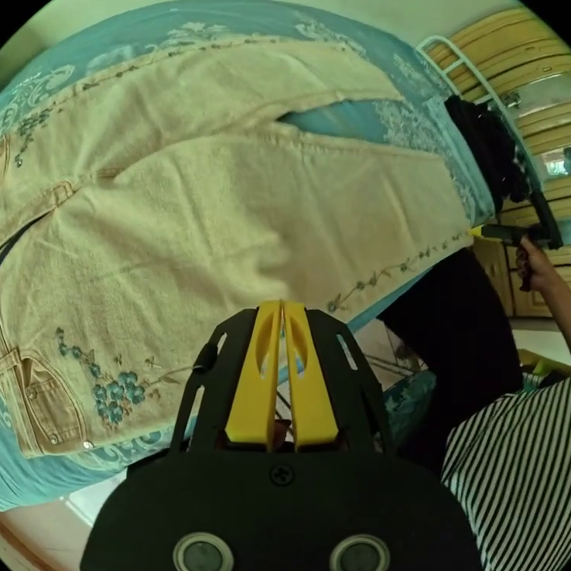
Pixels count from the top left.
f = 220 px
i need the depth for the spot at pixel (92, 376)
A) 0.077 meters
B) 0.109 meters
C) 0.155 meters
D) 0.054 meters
C
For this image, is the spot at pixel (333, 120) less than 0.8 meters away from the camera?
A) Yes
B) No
A
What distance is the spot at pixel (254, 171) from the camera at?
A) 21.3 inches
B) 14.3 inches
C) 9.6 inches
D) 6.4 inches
C
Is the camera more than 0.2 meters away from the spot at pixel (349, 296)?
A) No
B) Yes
B
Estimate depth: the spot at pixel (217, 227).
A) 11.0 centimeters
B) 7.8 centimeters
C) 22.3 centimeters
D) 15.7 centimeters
C
